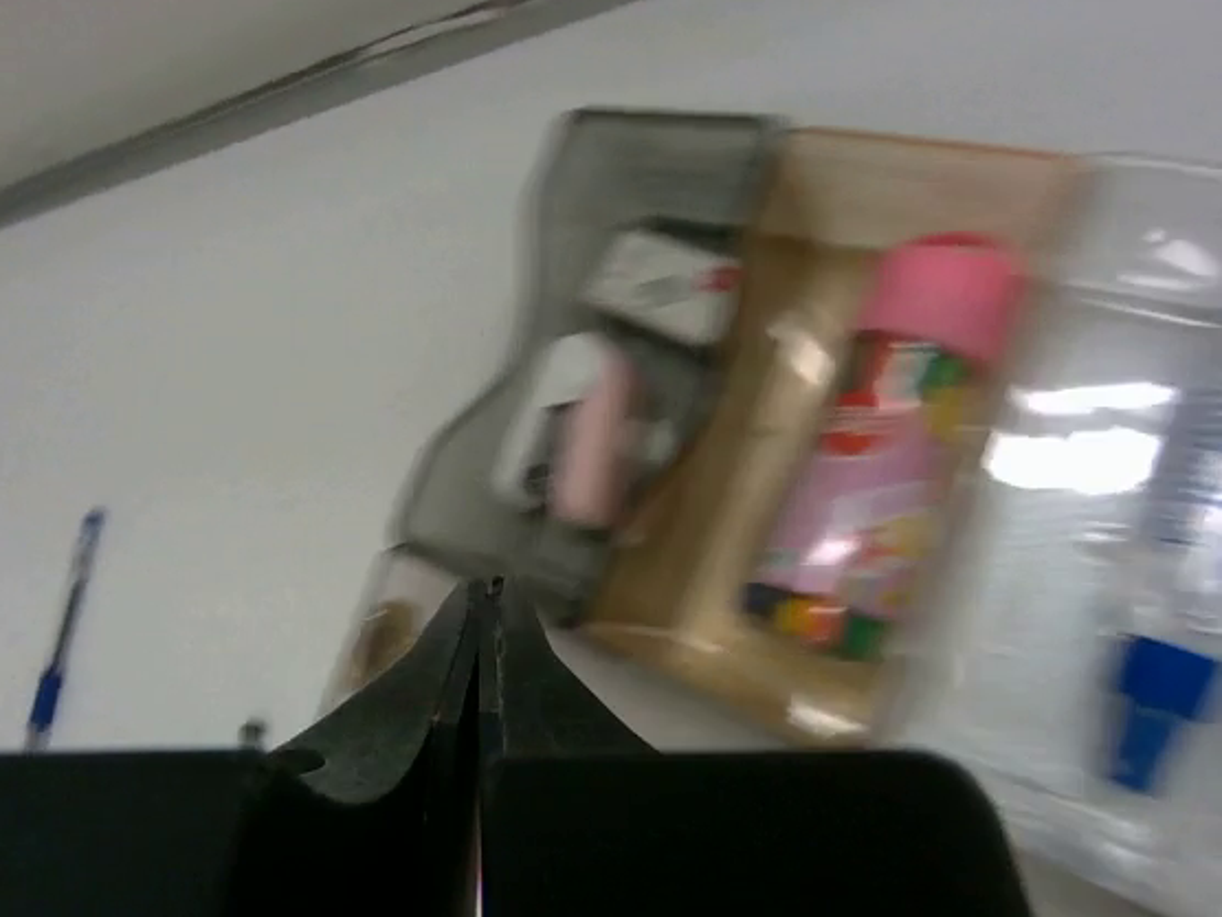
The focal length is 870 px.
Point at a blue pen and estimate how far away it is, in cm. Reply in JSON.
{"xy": [51, 680], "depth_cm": 44.8}
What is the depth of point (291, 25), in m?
0.440
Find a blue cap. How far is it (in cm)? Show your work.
Pixel: (1165, 680)
Endpoints: (1133, 787), (1174, 646)
Apparent span = √((1174 - 1133)² + (787 - 646)²) = 147 px
Actual span ≈ 3.9 cm
Depth = focal length × actual span / apparent span = 870 × 3.9 / 147 = 23.1 cm
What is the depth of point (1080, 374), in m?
0.256
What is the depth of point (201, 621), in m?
0.408
